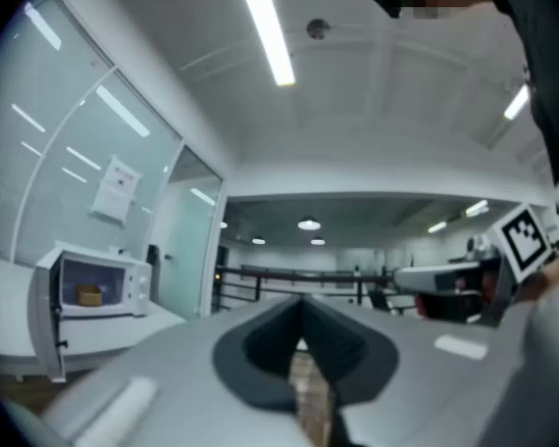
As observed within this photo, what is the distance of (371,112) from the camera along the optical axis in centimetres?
203.6

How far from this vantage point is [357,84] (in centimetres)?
169.5

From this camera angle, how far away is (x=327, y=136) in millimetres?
2288

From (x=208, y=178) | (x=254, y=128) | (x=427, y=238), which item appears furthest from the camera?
(x=427, y=238)

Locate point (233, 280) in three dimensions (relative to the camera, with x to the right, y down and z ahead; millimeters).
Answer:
(-2093, 2508, 6600)

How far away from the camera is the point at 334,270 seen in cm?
573.5

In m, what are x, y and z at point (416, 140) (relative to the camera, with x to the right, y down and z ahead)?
(2.251, -1.411, 1.770)

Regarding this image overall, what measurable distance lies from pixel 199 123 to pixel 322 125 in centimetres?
201.7

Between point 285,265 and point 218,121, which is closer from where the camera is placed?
point 218,121

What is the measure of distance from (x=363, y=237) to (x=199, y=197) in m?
5.938

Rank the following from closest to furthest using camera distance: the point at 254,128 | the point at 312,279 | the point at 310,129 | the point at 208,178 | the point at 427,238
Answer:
the point at 312,279
the point at 208,178
the point at 310,129
the point at 254,128
the point at 427,238

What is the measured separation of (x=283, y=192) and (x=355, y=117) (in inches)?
78.61

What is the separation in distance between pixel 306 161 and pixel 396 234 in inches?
220.89

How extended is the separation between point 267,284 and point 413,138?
23.166ft

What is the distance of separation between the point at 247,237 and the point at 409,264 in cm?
658.8

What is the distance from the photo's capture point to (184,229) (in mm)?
2232

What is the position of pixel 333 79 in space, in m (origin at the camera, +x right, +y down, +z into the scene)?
(0.747, -2.219, 1.719)

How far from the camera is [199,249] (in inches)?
82.73

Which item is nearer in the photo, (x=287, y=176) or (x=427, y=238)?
(x=287, y=176)

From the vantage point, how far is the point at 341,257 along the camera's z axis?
580.3cm

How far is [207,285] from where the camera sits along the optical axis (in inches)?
79.01

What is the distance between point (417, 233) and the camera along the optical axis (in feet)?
16.468

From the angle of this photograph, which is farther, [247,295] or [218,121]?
[247,295]
